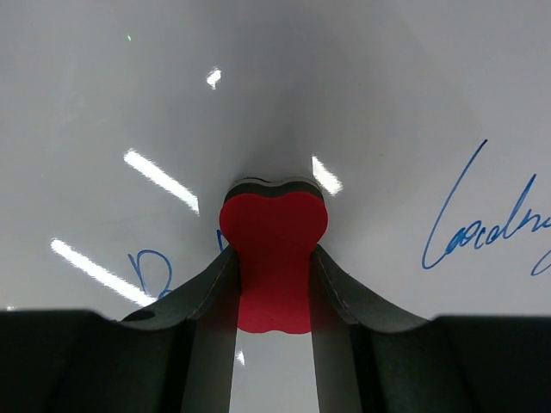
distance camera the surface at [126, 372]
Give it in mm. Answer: 44
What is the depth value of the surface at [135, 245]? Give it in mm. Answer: 149
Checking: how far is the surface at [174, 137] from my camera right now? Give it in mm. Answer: 130
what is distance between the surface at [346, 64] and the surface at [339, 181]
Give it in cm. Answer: 4.7
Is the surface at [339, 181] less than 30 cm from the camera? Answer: Yep.
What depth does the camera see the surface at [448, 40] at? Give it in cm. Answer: 12.4
